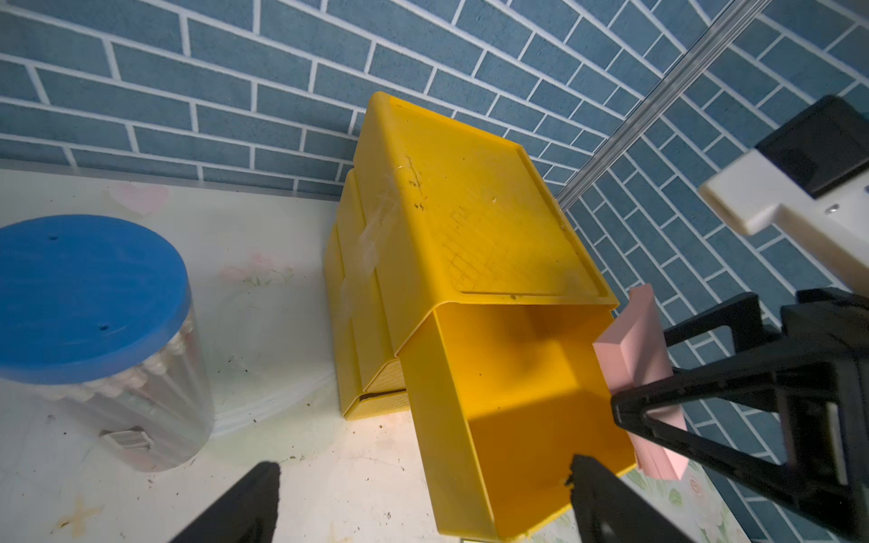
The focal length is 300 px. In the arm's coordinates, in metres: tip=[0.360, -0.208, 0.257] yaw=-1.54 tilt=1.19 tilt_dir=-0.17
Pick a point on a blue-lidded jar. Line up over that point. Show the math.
Blue-lidded jar: pixel (90, 301)
Going straight down, the gripper lands at: (298, 520)
Gap right in the picture ≈ -0.120 m
Gap up in the picture ≈ 0.051 m
Picture right, in the arm's axes = (cos(yaw), sin(yaw)) = (cos(-1.54), sin(-1.54)) = (0.031, -1.000)
Picture up, in the arm's axes = (-sin(yaw), cos(yaw)) = (1.000, 0.031)
Move = gap right × picture right + gap up × picture up = -0.120 × (0.031, -1.000) + 0.051 × (1.000, 0.031) = (0.047, 0.122) m
New position = tip + move = (0.360, -0.208) + (0.047, 0.122) = (0.407, -0.086) m
Distance to move = √(0.047² + 0.122²) = 0.131 m
Lined up before moving (within 0.02 m)? 0.131 ≥ 0.02, so no
